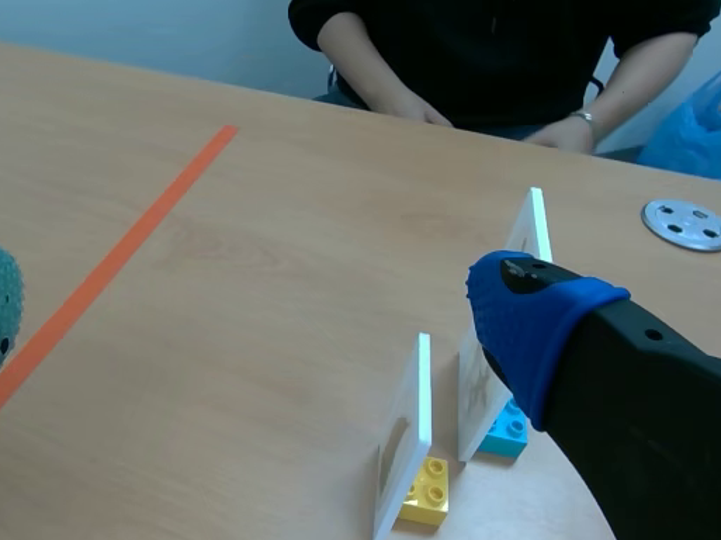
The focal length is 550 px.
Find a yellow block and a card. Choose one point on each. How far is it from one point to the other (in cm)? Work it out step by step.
Yellow block: at (426, 498), depth ≈ 30.8 cm
Card: at (482, 394), depth ≈ 32.2 cm
Gap in the image plane ≈ 6.6 cm
Depth gap = 32.2 - 30.8 = 1.4 cm
Straight-line distance = √(gap in the image plane² + depth gap²) = √(6.6² + 1.4²) = 6.7 cm
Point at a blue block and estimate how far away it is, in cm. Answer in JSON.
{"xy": [508, 436], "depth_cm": 33.8}
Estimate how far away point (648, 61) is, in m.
0.777
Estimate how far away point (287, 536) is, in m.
0.310
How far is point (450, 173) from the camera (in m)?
0.582
